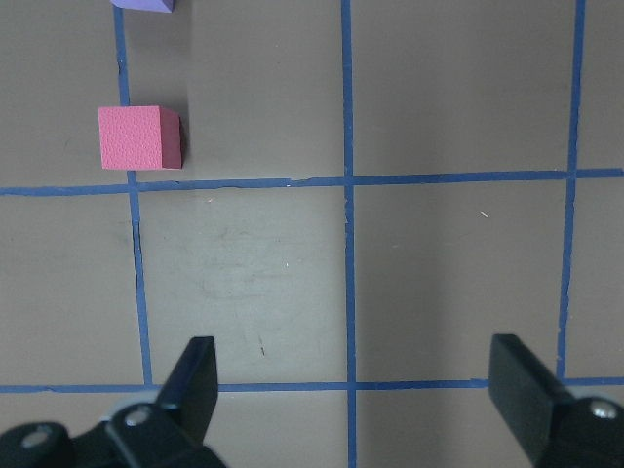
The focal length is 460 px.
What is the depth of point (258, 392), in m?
0.537
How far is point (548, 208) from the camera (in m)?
0.498
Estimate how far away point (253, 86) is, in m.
0.489
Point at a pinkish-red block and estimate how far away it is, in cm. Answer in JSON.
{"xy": [139, 136], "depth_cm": 44.1}
